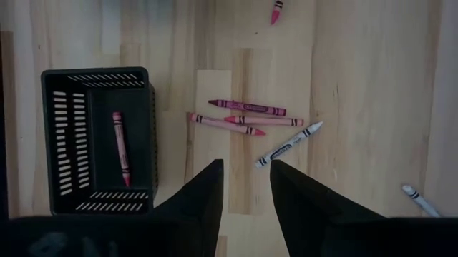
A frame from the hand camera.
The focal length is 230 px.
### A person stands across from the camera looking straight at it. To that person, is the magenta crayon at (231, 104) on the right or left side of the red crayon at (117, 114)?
left

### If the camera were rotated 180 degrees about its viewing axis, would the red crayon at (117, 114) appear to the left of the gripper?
no

